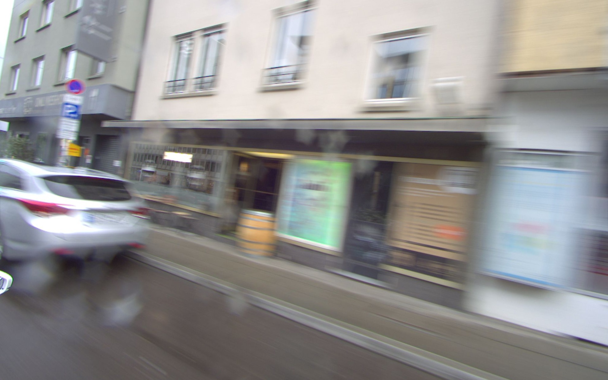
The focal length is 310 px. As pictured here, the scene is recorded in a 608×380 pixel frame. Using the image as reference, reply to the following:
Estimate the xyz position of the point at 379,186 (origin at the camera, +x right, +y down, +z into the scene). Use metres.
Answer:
(1.85, -0.30, 7.81)

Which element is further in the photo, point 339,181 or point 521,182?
point 339,181

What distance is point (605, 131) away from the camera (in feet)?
13.8

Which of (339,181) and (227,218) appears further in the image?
(227,218)

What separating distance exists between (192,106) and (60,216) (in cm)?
590

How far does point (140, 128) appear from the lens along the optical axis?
30.5ft

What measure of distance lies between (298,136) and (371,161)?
162cm

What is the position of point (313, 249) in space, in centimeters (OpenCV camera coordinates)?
(17, 100, 639)

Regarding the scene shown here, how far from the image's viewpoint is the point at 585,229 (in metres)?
4.20

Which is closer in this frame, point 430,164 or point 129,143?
point 430,164

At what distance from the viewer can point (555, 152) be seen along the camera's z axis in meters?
4.27

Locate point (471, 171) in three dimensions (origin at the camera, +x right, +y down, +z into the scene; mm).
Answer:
(2635, -413, 4975)

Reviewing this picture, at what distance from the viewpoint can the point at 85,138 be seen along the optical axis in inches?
536

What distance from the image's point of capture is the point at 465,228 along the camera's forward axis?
4.93 metres

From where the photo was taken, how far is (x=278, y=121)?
620cm

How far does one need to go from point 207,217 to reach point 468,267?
6244 millimetres

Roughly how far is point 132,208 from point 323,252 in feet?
11.3

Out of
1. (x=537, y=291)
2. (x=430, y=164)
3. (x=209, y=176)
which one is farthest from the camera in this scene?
(x=209, y=176)

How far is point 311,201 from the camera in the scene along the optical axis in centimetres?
651

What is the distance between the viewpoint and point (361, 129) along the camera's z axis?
5.18 meters

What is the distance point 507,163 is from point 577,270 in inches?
64.5

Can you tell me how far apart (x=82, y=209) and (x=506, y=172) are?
6009 mm

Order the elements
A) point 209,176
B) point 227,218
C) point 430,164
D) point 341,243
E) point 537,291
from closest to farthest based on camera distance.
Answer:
1. point 537,291
2. point 430,164
3. point 341,243
4. point 227,218
5. point 209,176
